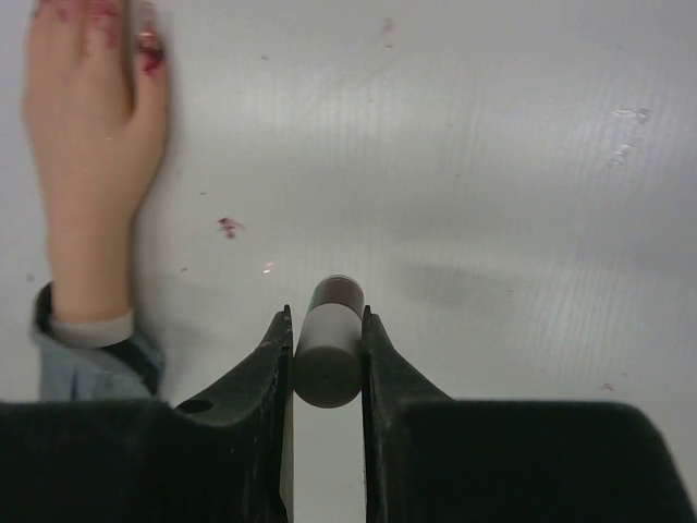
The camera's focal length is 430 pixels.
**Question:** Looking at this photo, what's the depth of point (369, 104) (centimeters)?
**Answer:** 24 cm.

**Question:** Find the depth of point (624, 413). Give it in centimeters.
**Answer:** 4 cm.

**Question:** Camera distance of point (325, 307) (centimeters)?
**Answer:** 14 cm.

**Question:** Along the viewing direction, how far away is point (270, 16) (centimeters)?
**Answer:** 24 cm.

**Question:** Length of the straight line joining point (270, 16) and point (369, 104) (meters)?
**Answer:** 0.08 m.

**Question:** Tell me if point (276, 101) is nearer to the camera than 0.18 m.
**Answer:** No.

